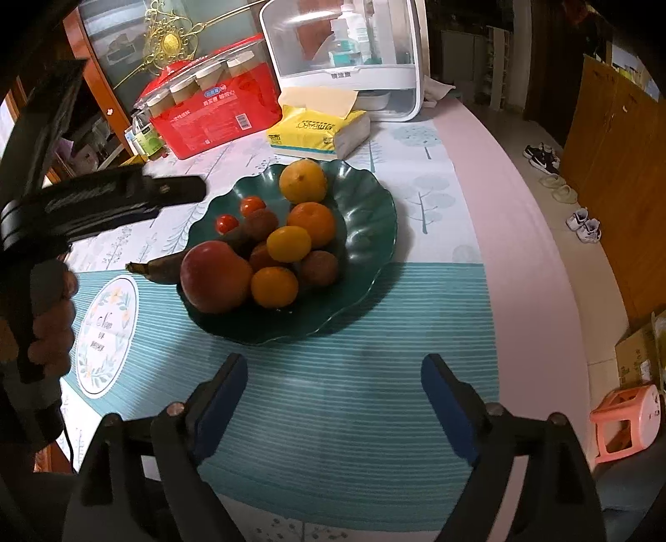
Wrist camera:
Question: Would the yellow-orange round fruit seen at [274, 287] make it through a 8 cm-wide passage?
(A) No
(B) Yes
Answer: B

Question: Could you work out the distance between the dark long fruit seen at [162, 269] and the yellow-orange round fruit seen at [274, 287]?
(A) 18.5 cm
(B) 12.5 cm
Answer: B

